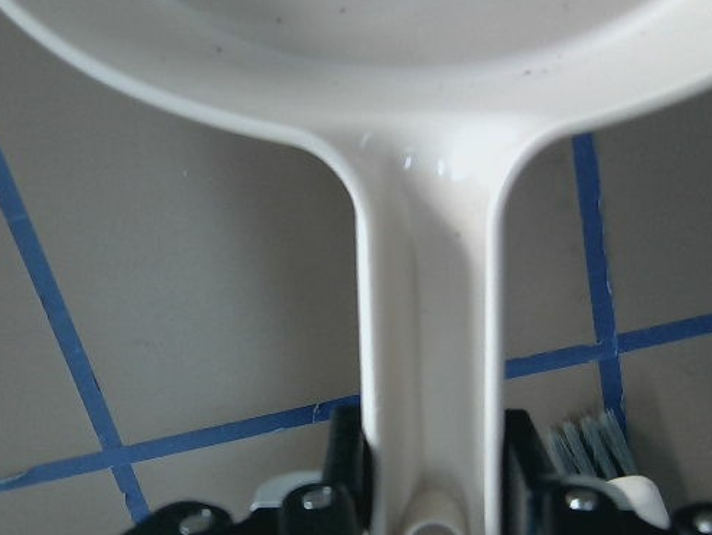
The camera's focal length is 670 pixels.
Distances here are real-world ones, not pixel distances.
Determine the distance from the spot at column 205, row 284 to the spot at column 369, row 293. Approximately 16.5 cm
So how far away from us is the spot at column 346, row 403 in this picture? Approximately 30.6 cm
I want to know how far the spot at column 591, row 375 is from the camera. Approximately 30.2 cm
Depth estimate for the spot at column 369, row 293, please. Approximately 14.0 cm
What depth would a depth sensor at the camera report for the spot at column 447, row 397? Approximately 14.4 cm
What's the camera depth reading for the spot at column 61, row 131? Approximately 27.3 cm
